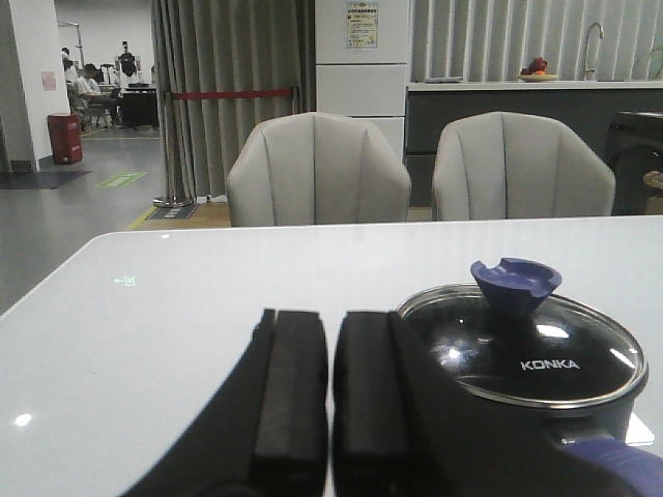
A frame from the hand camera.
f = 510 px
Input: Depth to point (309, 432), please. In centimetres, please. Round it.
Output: 8cm
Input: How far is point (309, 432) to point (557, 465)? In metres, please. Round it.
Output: 0.04m
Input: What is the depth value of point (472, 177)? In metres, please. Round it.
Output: 1.43m
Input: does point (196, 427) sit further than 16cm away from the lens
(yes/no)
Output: no
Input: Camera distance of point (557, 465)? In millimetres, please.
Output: 70mm
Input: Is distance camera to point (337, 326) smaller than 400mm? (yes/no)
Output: no
